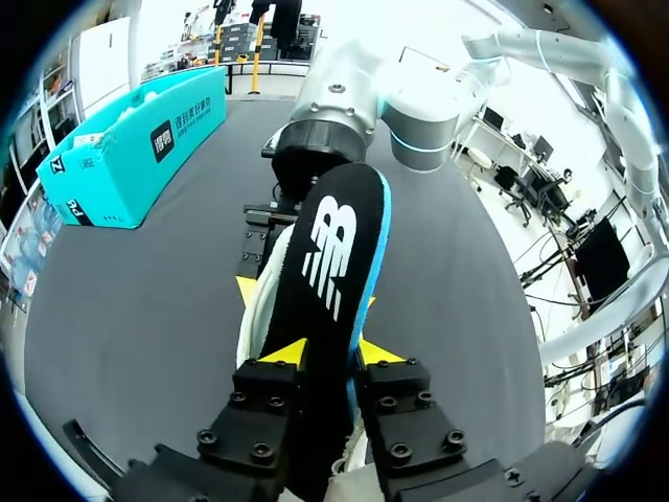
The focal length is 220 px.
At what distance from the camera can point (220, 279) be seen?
0.222 metres

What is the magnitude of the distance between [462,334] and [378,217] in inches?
9.57

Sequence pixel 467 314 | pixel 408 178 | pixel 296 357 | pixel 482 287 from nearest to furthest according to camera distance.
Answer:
pixel 296 357
pixel 467 314
pixel 482 287
pixel 408 178

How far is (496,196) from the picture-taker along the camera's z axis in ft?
7.701

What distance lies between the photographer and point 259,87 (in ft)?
7.175

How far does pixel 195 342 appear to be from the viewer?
0.178 meters

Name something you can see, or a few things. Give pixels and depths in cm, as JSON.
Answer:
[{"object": "insole", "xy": [329, 252], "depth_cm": 10.5}]

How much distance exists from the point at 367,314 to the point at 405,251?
0.377ft

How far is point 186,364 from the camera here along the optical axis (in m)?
0.163

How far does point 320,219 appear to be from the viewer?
11.3 cm

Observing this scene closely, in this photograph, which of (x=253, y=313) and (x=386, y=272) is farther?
(x=386, y=272)

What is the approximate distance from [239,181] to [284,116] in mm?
318

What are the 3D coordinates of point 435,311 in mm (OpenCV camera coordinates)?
(130, 69, 254)

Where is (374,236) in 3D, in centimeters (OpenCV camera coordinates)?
(1.8, -0.8, 9.1)

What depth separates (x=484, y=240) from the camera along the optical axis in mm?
368

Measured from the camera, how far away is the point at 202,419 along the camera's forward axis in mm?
136

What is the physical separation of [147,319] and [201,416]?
120 mm

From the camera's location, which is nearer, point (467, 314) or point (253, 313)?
point (253, 313)
